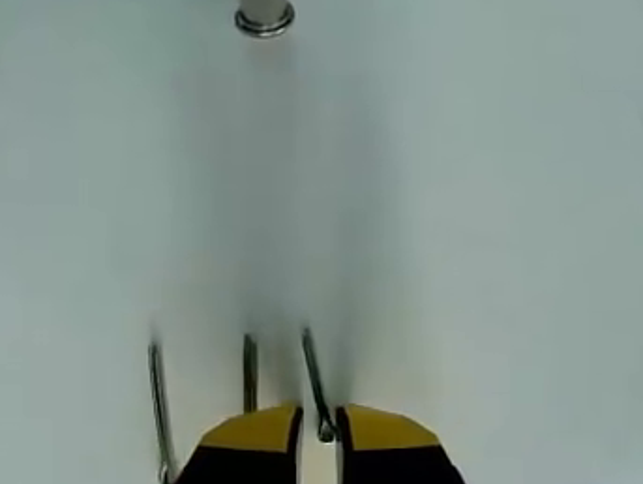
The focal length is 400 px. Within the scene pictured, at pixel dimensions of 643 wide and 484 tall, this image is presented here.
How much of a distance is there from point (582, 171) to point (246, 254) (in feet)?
0.481

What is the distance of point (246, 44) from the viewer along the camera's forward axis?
0.153 metres

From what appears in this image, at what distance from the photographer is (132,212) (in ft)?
0.439

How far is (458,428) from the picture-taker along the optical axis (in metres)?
0.123

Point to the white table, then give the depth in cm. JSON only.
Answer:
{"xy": [482, 111], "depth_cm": 15.0}

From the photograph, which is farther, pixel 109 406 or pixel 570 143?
pixel 570 143

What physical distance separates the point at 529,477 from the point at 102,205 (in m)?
0.196

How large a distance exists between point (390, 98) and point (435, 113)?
1.9cm

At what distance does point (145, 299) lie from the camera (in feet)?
0.418

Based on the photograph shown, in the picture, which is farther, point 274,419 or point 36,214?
point 36,214

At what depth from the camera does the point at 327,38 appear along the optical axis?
0.155 m

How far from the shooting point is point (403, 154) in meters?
0.144

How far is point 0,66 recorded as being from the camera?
0.488 feet

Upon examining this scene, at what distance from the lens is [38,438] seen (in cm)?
11.2

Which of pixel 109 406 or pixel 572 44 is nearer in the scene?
pixel 109 406

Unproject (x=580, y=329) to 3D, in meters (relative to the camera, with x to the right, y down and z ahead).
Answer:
(0.104, 0.035, 0.132)

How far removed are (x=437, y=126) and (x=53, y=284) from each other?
16.2 centimetres

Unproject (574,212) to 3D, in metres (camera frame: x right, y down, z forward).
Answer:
(0.107, -0.011, 0.143)
